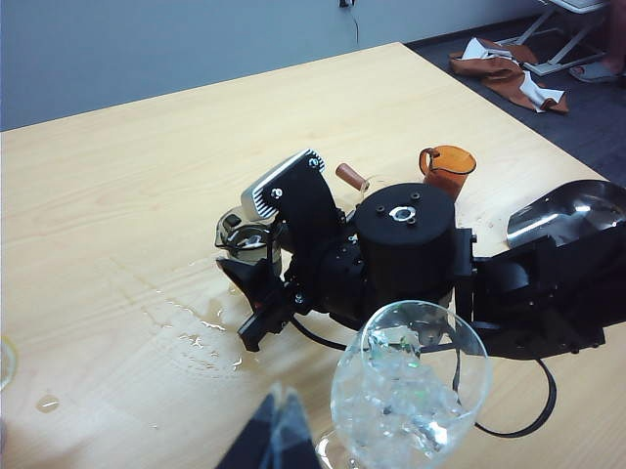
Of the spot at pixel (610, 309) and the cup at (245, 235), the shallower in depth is the spot at pixel (610, 309).
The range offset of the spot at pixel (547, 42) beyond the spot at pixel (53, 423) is 2.525 m.
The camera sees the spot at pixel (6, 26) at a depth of 1.464 m.
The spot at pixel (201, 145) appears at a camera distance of 0.629 m.
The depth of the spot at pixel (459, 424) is 0.219 m.
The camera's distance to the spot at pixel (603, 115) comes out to 2.334 m.
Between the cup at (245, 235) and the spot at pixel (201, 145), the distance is 0.272 m.
